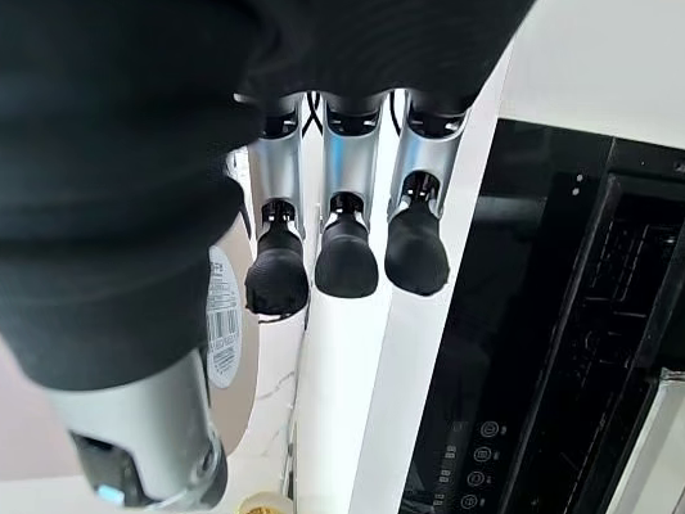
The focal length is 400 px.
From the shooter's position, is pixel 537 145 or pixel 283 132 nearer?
pixel 283 132

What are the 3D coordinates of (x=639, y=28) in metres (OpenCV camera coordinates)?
(0.188, -0.145, 0.274)

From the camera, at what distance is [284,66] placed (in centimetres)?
7.0

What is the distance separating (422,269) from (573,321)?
256 millimetres

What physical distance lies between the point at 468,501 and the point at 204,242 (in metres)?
0.414

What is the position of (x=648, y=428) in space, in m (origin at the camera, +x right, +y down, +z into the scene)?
(0.222, 0.125, 0.310)

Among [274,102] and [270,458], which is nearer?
[274,102]

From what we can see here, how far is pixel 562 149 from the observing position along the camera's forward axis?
0.911 feet

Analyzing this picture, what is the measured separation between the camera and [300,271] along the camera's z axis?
116 mm

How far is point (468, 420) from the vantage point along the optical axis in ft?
1.147

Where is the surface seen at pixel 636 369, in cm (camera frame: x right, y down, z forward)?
(20.9, 8.1, 30.5)

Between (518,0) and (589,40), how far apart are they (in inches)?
10.37

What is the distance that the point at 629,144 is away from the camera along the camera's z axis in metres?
0.278

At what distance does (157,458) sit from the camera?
67 mm

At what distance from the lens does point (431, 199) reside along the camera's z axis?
0.134 m

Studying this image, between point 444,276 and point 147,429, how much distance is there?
3.37 inches

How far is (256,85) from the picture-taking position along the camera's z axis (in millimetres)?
78

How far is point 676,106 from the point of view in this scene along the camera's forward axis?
288 millimetres

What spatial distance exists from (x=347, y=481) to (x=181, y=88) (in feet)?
1.311

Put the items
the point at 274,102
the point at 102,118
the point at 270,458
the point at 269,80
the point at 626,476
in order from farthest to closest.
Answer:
the point at 270,458 → the point at 626,476 → the point at 274,102 → the point at 269,80 → the point at 102,118

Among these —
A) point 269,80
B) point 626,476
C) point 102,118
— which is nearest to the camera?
point 102,118

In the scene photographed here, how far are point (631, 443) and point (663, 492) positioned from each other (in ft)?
0.183

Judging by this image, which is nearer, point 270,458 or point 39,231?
point 39,231
